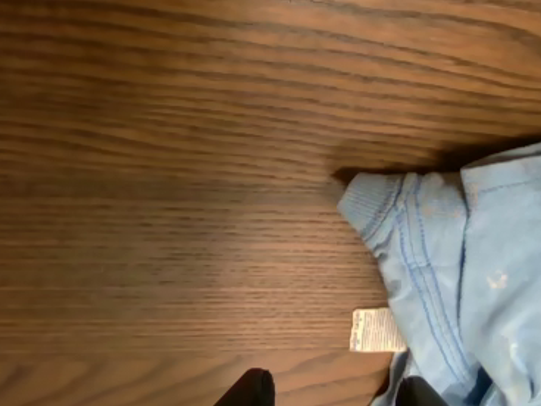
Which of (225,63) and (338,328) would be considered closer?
(225,63)

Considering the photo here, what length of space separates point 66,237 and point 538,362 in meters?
0.215

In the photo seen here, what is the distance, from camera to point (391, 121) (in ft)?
0.594

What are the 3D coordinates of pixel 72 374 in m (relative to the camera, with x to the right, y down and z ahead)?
(-0.089, 0.078, 0.227)

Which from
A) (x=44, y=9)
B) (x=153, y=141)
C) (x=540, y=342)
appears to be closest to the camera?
(x=44, y=9)

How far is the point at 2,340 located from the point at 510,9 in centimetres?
24.2

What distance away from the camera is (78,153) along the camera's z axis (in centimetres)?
18.1

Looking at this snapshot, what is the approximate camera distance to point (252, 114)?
0.177 meters

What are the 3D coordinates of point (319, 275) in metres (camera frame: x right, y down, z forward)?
(0.022, 0.033, 0.211)

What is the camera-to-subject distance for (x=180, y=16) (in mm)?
162

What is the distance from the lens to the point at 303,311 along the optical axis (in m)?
0.220

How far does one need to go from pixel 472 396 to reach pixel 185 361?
0.477ft

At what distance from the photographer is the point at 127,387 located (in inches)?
9.18

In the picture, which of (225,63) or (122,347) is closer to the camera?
(225,63)

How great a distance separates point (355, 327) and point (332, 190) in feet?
0.245

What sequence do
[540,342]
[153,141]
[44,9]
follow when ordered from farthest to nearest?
[540,342]
[153,141]
[44,9]

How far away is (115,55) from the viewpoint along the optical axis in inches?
6.56

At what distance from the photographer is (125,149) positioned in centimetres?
18.1

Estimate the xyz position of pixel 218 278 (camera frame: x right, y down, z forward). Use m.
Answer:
(-0.022, 0.033, 0.209)

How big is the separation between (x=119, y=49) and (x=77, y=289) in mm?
99

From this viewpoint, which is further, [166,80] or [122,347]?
[122,347]

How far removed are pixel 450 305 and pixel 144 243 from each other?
0.428 feet

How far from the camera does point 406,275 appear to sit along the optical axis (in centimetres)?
18.8
